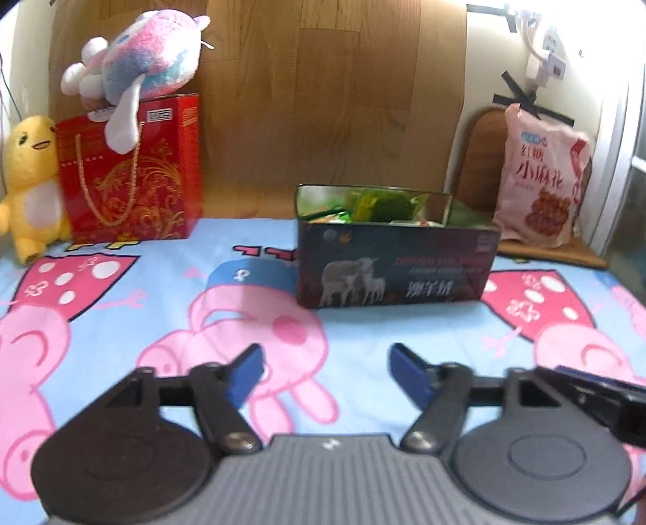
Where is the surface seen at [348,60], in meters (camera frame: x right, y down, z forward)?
(0.037, -0.305, 0.387)

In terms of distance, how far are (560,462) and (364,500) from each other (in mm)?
39

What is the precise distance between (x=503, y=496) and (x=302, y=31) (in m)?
0.51

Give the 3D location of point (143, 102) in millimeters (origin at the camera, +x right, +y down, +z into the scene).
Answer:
(-225, -203, 298)

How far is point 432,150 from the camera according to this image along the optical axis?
0.48 meters

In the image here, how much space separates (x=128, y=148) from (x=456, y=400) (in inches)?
15.32

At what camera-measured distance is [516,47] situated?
374 millimetres

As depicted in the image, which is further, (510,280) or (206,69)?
(206,69)

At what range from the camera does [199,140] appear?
0.44 metres

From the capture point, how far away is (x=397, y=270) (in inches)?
10.86

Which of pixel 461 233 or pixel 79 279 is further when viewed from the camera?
pixel 79 279

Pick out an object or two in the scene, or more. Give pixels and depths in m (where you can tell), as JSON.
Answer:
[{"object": "red gift box", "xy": [135, 172], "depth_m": 0.342}, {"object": "yellow plush duck", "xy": [29, 177]}, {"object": "dark open box", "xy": [395, 262], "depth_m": 0.271}, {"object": "pink plush toy", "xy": [142, 74], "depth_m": 0.263}, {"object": "large pink snack bag", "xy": [539, 182], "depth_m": 0.401}, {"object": "wooden board", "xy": [324, 90], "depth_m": 0.415}]

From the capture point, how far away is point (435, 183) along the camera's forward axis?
1.693 ft

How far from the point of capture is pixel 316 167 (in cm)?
48.7

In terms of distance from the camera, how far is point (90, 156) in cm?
31.4

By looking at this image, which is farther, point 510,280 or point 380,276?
point 510,280

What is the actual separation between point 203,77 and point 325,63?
19.1cm

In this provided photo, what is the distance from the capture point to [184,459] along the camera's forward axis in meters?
0.05
